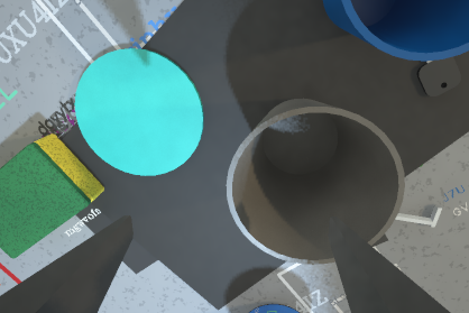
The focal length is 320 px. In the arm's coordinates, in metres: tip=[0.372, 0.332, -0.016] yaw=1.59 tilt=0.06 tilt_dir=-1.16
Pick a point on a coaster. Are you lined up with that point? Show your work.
Coaster: at (139, 111)
Where the gripper would land: (234, 205)
Gap right in the picture: about -0.082 m
Gap up in the picture: about 0.031 m
Picture right, in the arm's axes = (cos(yaw), sin(yaw)) = (cos(1.59), sin(1.59)) = (-0.019, 1.000)
Picture up, in the arm's axes = (-sin(yaw), cos(yaw)) = (-1.000, -0.019)
Move = gap right * picture right + gap up * picture up = -0.082 * (-0.019, 1.000) + 0.031 * (-1.000, -0.019) = (-0.029, -0.083) m
New position = tip + move = (0.372, 0.332) + (-0.029, -0.083) = (0.343, 0.249) m
Distance to move = sqrt((-0.029)^2 + (-0.083)^2) = 0.088 m
Lined up (within 0.02 m)? 0.088 >= 0.02, so no
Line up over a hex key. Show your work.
Hex key: at (421, 219)
Where the gripper would land: (234, 205)
Gap right in the picture: about 0.143 m
Gap up in the picture: about -0.056 m
Picture right, in the arm's axes = (cos(yaw), sin(yaw)) = (cos(1.59), sin(1.59)) = (-0.019, 1.000)
Picture up, in the arm's axes = (-sin(yaw), cos(yaw)) = (-1.000, -0.019)
Move = gap right * picture right + gap up * picture up = 0.143 * (-0.019, 1.000) + (-0.056) * (-1.000, -0.019) = (0.053, 0.144) m
New position = tip + move = (0.372, 0.332) + (0.053, 0.144) = (0.425, 0.476) m
Distance to move = sqrt(0.053^2 + 0.144^2) = 0.153 m
Lined up before moving (within 0.02 m)? 0.153 >= 0.02, so no
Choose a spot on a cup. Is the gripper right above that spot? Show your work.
Cup: at (313, 181)
Where the gripper would land: (234, 205)
Gap right in the picture: about 0.053 m
Gap up in the picture: about -0.018 m (measured in the arm's xy plane; from this camera angle, the point appears above the landing spot)
Picture right, in the arm's axes = (cos(yaw), sin(yaw)) = (cos(1.59), sin(1.59)) = (-0.019, 1.000)
Picture up, in the arm's axes = (-sin(yaw), cos(yaw)) = (-1.000, -0.019)
Move = gap right * picture right + gap up * picture up = 0.053 * (-0.019, 1.000) + (-0.018) * (-1.000, -0.019) = (0.017, 0.053) m
New position = tip + move = (0.372, 0.332) + (0.017, 0.053) = (0.389, 0.385) m
Distance to move = sqrt(0.017^2 + 0.053^2) = 0.056 m
Lined up (within 0.02 m)? 0.056 >= 0.02, so no
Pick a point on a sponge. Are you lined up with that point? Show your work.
Sponge: at (31, 195)
Where the gripper would land: (234, 205)
Gap right in the picture: about -0.166 m
Gap up in the picture: about -0.033 m (measured in the arm's xy plane; from this camera angle, the point appears above the landing spot)
Picture right, in the arm's axes = (cos(yaw), sin(yaw)) = (cos(1.59), sin(1.59)) = (-0.019, 1.000)
Picture up, in the arm's axes = (-sin(yaw), cos(yaw)) = (-1.000, -0.019)
Move = gap right * picture right + gap up * picture up = -0.166 * (-0.019, 1.000) + (-0.033) * (-1.000, -0.019) = (0.036, -0.165) m
New position = tip + move = (0.372, 0.332) + (0.036, -0.165) = (0.408, 0.167) m
Distance to move = sqrt(0.036^2 + (-0.165)^2) = 0.169 m
Lined up (within 0.02 m)? 0.169 >= 0.02, so no
